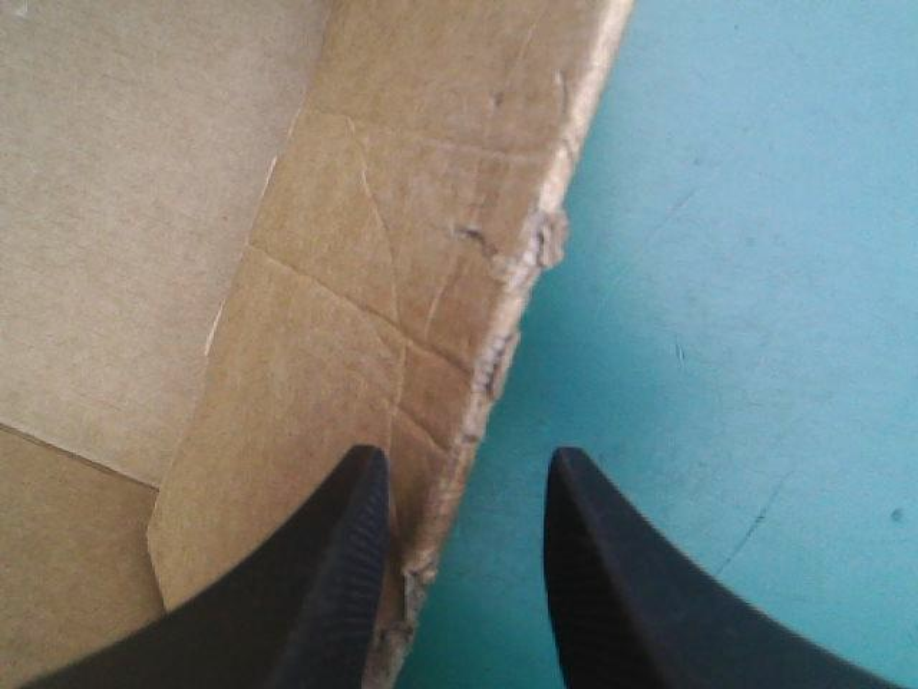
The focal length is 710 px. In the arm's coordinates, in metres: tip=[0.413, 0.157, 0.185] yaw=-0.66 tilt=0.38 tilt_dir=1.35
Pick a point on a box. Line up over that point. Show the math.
Box: at (281, 216)
Spot straight below the gripper: (465, 497)
Offset right in the image ≈ -0.065 m
Offset up in the image ≈ 0.057 m
Image right, in the arm's axes = (cos(yaw), sin(yaw)) = (cos(-0.66), sin(-0.66)) = (0.790, -0.613)
Image up, in the arm's axes = (-sin(yaw), cos(yaw)) = (0.613, 0.790)
Move = offset right * image right + offset up * image up = -0.065 * (0.790, -0.613) + 0.057 * (0.613, 0.790) = (-0.016, 0.085) m
Goal = tip + move = (0.413, 0.157) + (-0.016, 0.085) = (0.397, 0.242) m
Distance to move = sqrt((-0.016)^2 + 0.085^2) = 0.086 m
Lined up before the move (within 0.02 m)? 0.086 >= 0.02, so no
